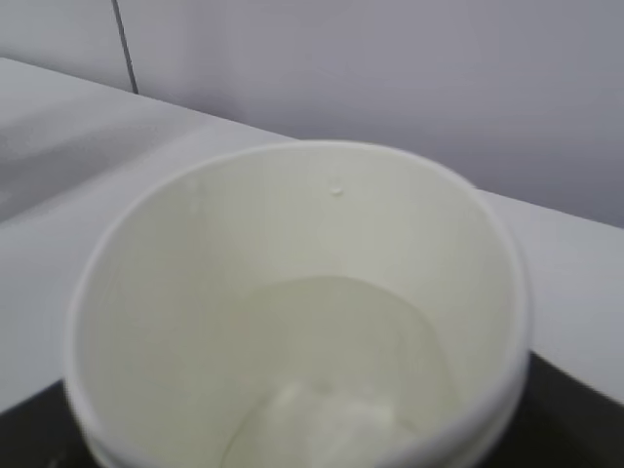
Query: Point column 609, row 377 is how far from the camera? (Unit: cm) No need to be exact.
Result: 16
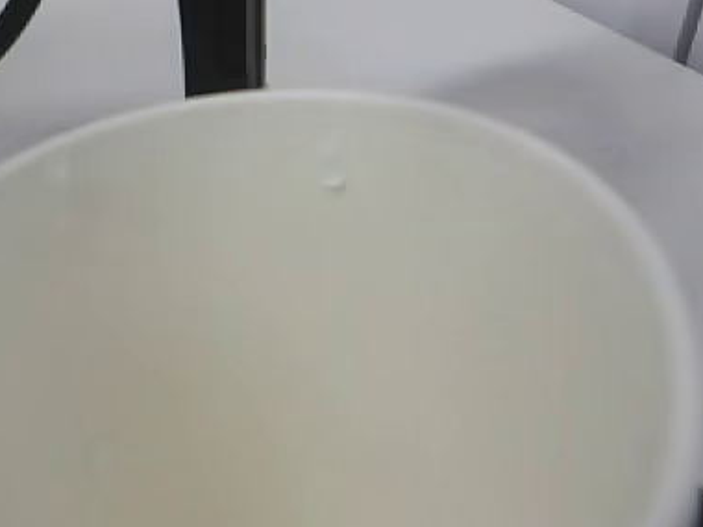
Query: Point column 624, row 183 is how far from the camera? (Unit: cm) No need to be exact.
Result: 32
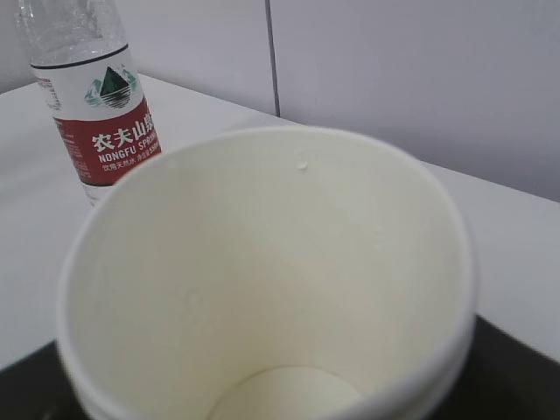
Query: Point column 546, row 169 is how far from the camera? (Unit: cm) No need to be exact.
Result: 32
